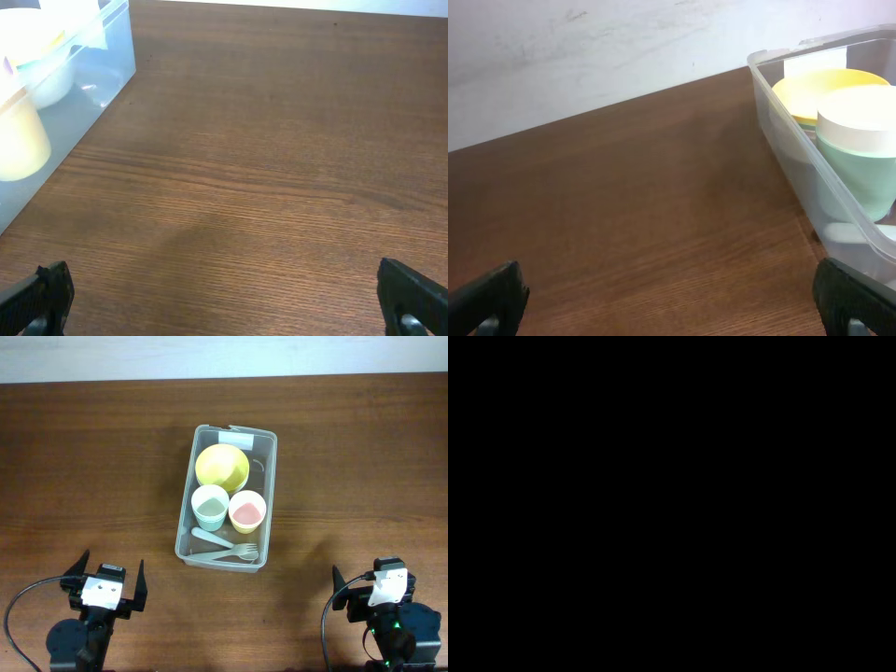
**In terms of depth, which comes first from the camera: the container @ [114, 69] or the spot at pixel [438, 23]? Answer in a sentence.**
Of the two, the container @ [114, 69] and the spot at pixel [438, 23], the one nearest the camera is the container @ [114, 69].

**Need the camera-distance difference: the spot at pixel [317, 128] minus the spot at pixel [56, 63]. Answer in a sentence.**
The offset in depth of the spot at pixel [317, 128] relative to the spot at pixel [56, 63] is 0.089 metres.

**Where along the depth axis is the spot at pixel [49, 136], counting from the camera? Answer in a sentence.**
From where the picture was taken, the spot at pixel [49, 136] is about 0.259 metres away.

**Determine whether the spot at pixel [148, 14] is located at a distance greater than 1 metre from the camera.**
no

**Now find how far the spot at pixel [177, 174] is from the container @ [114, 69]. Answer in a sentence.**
The Euclidean distance from the container @ [114, 69] to the spot at pixel [177, 174] measures 0.149 metres.

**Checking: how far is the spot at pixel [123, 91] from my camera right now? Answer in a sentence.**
The range from the camera to the spot at pixel [123, 91] is 0.364 metres.

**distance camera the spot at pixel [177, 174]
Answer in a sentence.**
The spot at pixel [177, 174] has a depth from the camera of 0.281 metres.

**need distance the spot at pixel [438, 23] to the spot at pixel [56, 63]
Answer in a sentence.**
The Euclidean distance from the spot at pixel [438, 23] to the spot at pixel [56, 63] measures 0.594 metres.

